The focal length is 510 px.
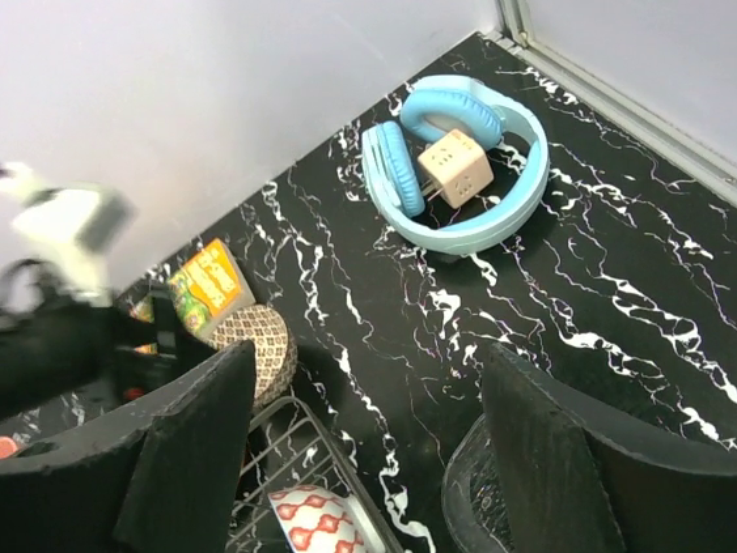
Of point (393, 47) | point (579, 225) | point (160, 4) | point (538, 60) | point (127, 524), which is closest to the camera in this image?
point (127, 524)

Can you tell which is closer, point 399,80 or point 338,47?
point 338,47

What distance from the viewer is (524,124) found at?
0.552 m

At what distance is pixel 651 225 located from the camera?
478 mm

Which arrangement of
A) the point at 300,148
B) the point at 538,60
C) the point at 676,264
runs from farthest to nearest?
the point at 300,148, the point at 538,60, the point at 676,264

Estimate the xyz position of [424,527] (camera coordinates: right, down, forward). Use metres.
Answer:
(0.048, 0.215, 0.430)

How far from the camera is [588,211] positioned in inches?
20.30

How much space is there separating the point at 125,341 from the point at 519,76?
56.0 centimetres

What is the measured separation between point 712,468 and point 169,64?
67.8 cm

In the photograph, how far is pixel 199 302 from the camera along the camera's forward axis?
66.6 centimetres

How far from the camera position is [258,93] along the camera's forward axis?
68.0 centimetres

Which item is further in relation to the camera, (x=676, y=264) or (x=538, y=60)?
(x=538, y=60)

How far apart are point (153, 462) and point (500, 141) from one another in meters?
0.593

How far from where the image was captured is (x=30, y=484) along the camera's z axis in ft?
0.175

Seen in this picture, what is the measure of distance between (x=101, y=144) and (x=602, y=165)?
59.2cm

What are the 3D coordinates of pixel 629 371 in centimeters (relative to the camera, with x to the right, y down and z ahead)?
(21.7, 8.0, 42.3)

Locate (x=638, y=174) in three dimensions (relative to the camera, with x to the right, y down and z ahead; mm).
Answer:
(270, -102, 511)

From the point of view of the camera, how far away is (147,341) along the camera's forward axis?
0.349 metres

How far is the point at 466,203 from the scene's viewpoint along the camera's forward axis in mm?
588

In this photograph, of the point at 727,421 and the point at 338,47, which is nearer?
the point at 727,421

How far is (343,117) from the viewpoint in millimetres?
754

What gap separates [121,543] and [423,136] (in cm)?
58.7

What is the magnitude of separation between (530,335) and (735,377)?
6.27 inches
